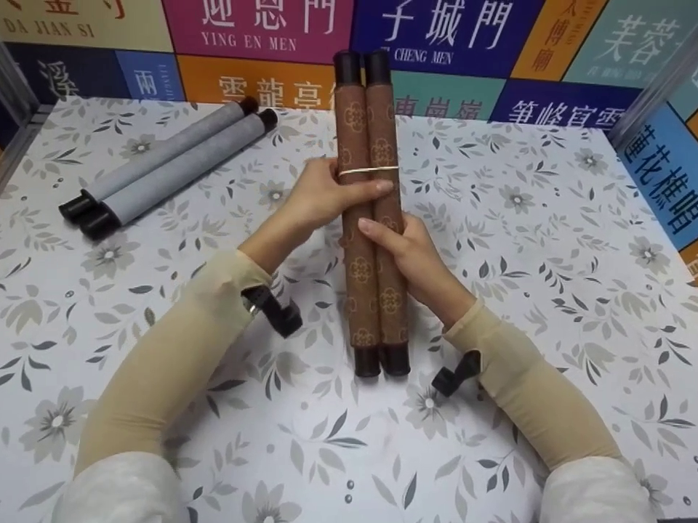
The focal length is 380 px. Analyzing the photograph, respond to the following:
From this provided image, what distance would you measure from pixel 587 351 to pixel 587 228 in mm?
241

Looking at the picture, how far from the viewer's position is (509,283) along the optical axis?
0.588 m

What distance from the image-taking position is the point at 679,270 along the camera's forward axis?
64.8 cm

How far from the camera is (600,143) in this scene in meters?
0.821

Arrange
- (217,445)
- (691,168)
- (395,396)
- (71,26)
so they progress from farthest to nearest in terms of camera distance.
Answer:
(691,168)
(71,26)
(395,396)
(217,445)

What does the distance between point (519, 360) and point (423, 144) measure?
1.559ft

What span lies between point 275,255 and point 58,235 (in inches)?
15.02

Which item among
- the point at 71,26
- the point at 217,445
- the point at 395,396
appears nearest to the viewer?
the point at 217,445

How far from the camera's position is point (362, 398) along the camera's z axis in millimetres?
461

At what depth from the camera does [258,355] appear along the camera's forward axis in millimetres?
475

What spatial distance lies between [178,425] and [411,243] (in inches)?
12.96

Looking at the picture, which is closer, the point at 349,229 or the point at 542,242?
the point at 349,229

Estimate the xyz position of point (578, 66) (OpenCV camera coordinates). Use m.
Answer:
(0.430, -0.364, 0.735)

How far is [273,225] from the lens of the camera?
384mm

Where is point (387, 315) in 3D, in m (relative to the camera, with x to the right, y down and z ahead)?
(0.045, 0.064, 0.452)

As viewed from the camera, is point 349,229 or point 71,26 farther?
point 71,26

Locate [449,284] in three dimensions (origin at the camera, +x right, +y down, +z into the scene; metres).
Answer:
(0.111, 0.026, 0.427)

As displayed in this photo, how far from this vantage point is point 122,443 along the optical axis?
312mm

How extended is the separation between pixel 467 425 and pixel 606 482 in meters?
0.141

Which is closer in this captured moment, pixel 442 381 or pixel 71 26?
pixel 442 381

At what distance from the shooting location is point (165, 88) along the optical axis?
2.368ft

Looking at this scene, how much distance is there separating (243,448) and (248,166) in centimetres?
45.0

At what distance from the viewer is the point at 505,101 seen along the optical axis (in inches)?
31.00
